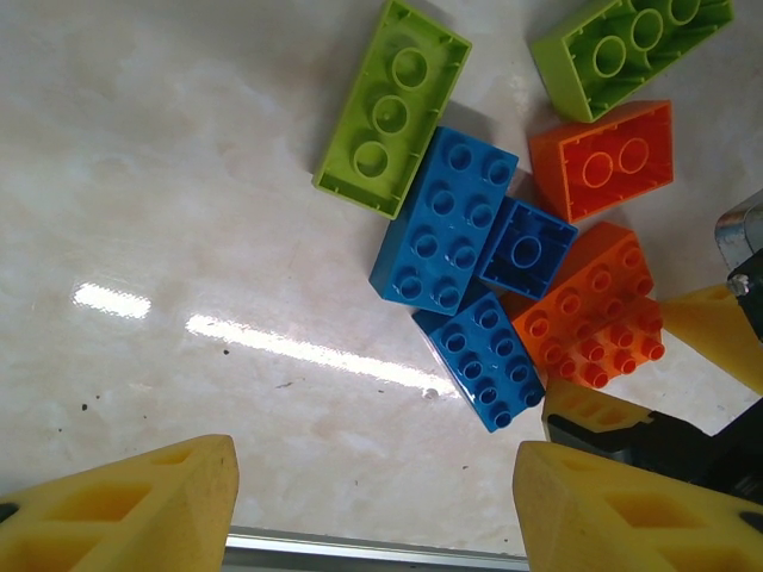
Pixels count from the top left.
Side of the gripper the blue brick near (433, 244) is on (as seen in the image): right
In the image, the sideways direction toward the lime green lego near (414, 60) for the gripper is right.
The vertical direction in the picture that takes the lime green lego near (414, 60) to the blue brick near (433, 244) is down.
